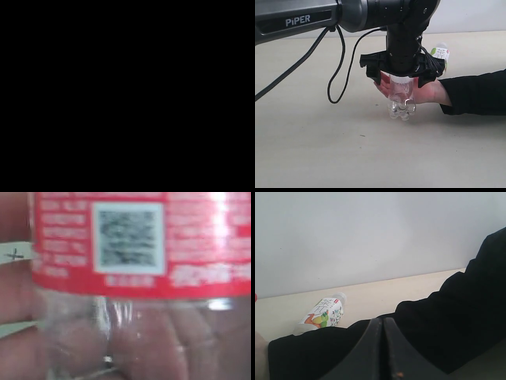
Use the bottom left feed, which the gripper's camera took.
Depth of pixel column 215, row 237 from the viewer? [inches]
3.5 inches

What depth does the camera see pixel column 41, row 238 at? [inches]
3.9 inches

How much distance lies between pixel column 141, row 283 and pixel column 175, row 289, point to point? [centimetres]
0.7 centimetres

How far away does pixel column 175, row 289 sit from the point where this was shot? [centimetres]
9.0 centimetres

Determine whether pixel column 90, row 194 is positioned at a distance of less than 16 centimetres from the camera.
Yes

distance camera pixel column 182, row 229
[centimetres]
8.8 centimetres

